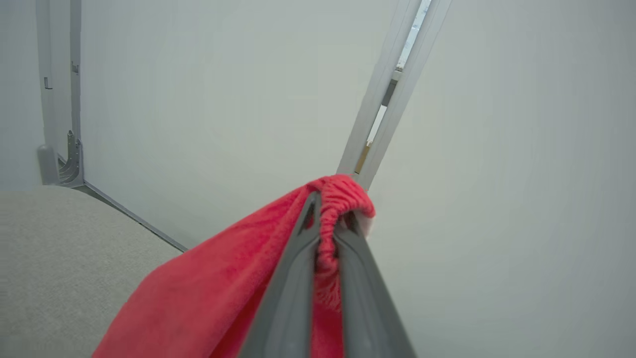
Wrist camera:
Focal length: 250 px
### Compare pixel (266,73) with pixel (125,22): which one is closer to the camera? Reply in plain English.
Should be pixel (266,73).

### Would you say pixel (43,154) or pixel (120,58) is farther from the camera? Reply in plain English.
My answer is pixel (43,154).

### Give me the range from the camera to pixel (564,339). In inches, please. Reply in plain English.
Close to 18.0 inches.

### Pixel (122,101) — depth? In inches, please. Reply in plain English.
Approximately 28.6 inches.

